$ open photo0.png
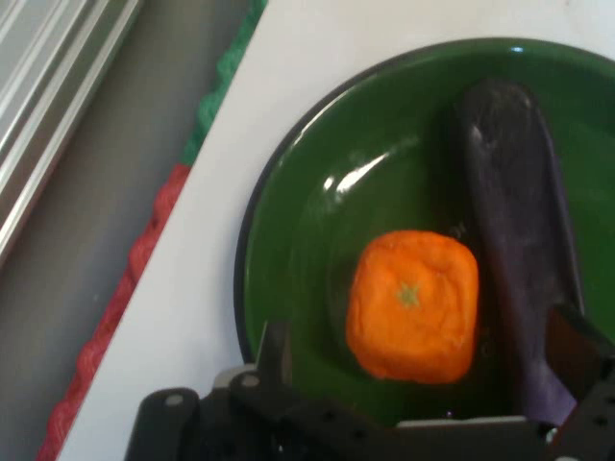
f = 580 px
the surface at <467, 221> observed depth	10.1 inches
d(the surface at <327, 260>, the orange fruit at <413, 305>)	2.5 inches
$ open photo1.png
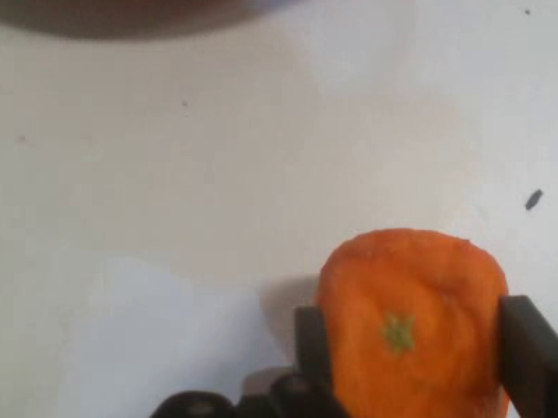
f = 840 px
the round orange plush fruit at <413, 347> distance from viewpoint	7.0 inches
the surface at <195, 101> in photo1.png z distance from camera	10.8 inches
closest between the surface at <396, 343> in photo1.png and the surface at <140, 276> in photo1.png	the surface at <396, 343> in photo1.png
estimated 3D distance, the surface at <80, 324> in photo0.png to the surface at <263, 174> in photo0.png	13.9 inches
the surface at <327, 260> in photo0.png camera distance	10.7 inches
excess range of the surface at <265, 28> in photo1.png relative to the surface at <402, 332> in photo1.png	4.0 inches
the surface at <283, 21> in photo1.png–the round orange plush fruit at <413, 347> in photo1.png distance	5.6 inches
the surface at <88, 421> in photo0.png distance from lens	10.4 inches
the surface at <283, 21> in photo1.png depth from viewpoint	11.1 inches
